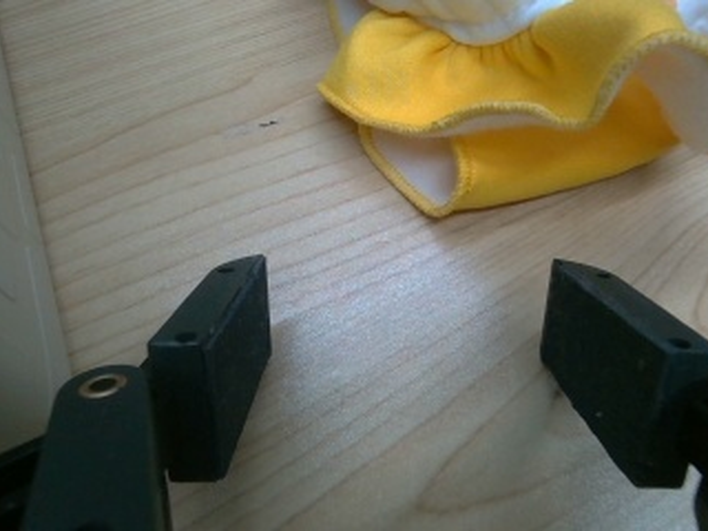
Q: How far is it from the surface at (87,361) over to the surface at (441,105) in mm? Reply in plain English.
A: About 102mm.
Q: If you stretched a string from the surface at (667,383) straight to the surface at (381,109), how long would it be in mm? Reply in plain English.
A: 88mm or so.
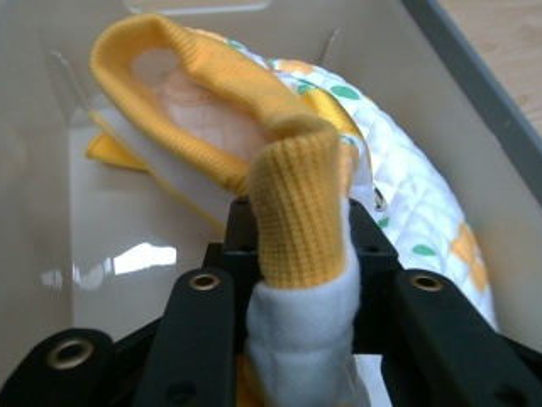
Q: How far is it from the surface at (273,292) over to the surface at (497,17) in mm? Reply in plain English.
A: About 377mm.
Q: If you stretched a string from the surface at (336,33) straight to the surface at (449,373), how long would it be in mm? Reply in plain English.
A: 217mm or so.
